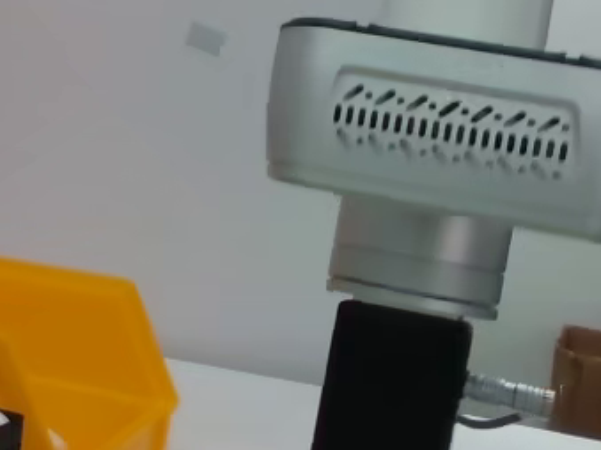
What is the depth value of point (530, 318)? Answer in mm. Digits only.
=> 2672
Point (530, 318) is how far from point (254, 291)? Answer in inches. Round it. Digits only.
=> 75
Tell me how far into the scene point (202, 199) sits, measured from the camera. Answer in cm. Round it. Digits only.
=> 89
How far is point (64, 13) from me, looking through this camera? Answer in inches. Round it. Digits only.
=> 35
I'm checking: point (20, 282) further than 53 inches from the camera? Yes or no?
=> No
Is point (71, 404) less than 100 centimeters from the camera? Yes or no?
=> Yes
